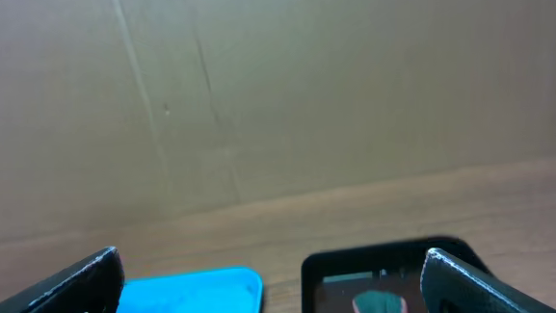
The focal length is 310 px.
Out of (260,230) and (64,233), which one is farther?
(64,233)

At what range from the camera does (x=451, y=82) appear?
1.863 ft

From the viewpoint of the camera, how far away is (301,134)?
0.62m

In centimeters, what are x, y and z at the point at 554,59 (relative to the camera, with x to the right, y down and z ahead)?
(47.7, -16.8, 54.3)

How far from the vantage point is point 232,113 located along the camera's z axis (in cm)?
61.9

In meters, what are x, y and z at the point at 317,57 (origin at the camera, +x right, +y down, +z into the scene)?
(0.073, -0.183, 0.575)

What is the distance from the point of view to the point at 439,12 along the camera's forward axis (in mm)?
535

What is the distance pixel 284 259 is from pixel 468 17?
0.51 meters

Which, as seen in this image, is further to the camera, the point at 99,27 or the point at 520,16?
the point at 99,27

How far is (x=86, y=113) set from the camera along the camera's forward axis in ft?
2.12

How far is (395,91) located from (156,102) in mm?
466

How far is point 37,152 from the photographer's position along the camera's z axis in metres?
0.68

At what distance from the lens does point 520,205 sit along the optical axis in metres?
0.46

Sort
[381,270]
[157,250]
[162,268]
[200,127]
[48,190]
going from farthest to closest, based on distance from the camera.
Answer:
1. [48,190]
2. [200,127]
3. [157,250]
4. [162,268]
5. [381,270]

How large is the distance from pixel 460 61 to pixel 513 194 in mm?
241

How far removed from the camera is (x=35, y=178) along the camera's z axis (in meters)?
0.70

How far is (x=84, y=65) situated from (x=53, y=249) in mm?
398

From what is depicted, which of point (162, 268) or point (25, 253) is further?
point (25, 253)

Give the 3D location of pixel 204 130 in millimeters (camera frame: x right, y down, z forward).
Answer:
(-149, -53, 634)

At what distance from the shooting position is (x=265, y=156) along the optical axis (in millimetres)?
639

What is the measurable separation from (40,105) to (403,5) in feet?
2.45

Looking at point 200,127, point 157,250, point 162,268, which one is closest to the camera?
point 162,268

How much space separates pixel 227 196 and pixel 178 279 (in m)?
0.25
